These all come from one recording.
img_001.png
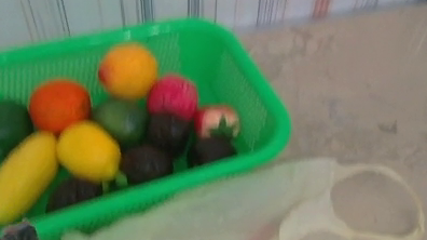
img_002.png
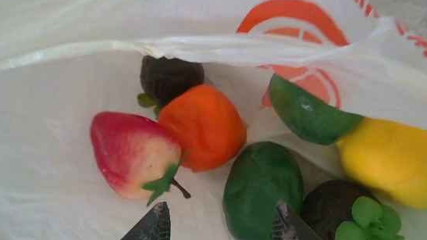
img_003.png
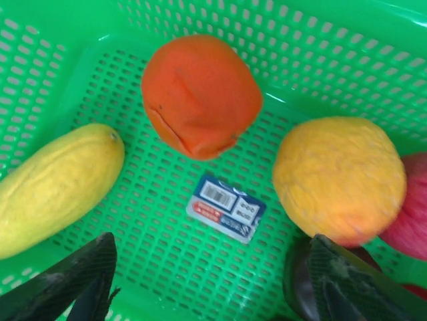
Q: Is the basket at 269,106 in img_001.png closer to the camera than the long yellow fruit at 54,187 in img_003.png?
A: No.
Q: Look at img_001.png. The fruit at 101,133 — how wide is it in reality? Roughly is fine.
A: 8 cm.
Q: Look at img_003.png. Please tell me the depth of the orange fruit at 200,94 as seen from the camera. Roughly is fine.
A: 14 cm.
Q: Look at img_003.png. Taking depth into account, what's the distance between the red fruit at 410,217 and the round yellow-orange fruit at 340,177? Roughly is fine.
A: 5 cm.
